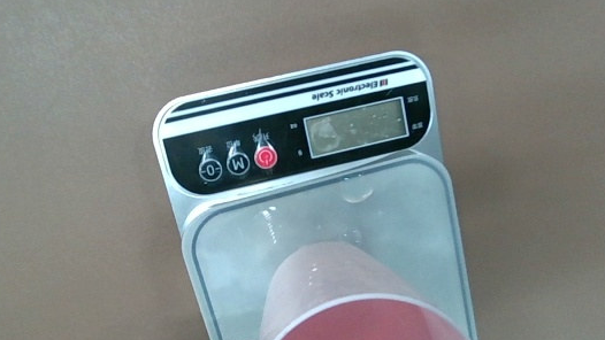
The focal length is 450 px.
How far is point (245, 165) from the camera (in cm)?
20.4
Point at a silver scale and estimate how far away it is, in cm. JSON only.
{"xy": [288, 162], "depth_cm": 20.6}
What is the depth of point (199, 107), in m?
0.197
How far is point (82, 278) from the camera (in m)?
0.253
